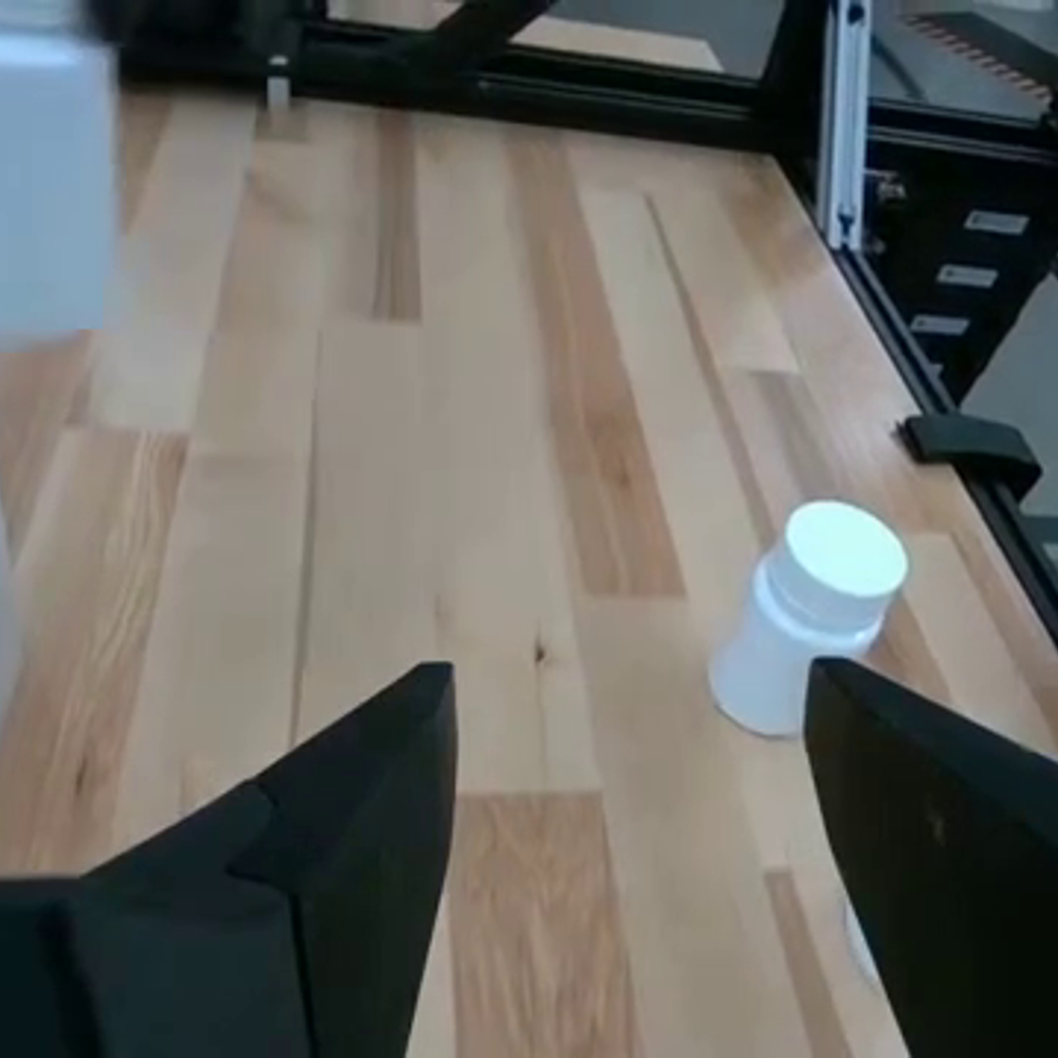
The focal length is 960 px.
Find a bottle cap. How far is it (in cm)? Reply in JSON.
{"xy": [839, 559], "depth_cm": 26.2}
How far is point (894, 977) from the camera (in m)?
0.09
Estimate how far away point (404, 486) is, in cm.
35.1
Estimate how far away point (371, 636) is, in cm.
30.3
